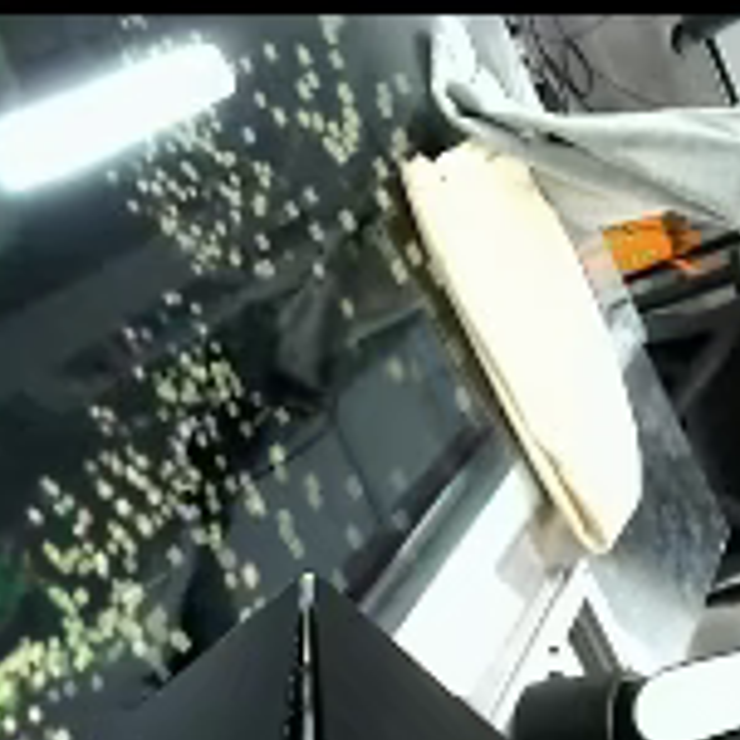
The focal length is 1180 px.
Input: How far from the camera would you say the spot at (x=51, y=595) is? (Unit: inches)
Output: roughly 20.6 in
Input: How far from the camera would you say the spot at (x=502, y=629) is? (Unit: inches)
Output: roughly 32.7 in
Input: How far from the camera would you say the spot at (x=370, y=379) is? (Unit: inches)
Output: roughly 31.0 in
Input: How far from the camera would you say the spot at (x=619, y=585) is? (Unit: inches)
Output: roughly 39.7 in
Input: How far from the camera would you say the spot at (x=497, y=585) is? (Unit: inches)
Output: roughly 33.3 in
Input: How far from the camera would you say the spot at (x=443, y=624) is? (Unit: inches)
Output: roughly 30.5 in
